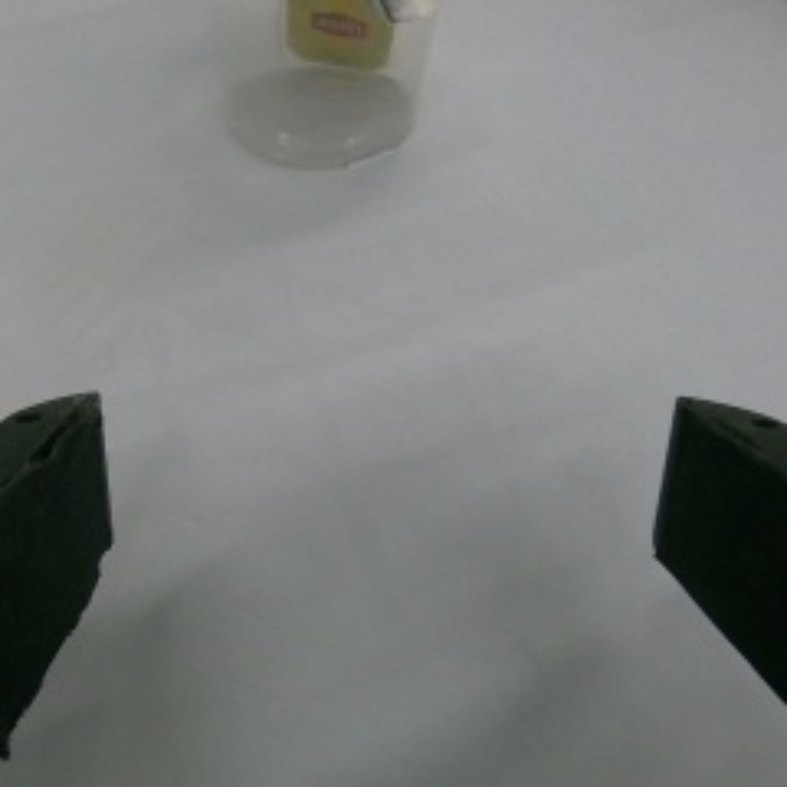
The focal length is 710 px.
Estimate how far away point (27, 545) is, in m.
0.07
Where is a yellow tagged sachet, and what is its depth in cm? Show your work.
Location: (332, 44)
Edges: (286, 36), (391, 36)
Span in the image = 391 - 286 = 105 px
True span ≈ 2.8 cm
Depth = focal length · true span / span in the image = 710 · 2.8 / 105 = 18.9 cm
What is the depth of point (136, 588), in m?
0.12
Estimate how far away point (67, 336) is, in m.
0.15
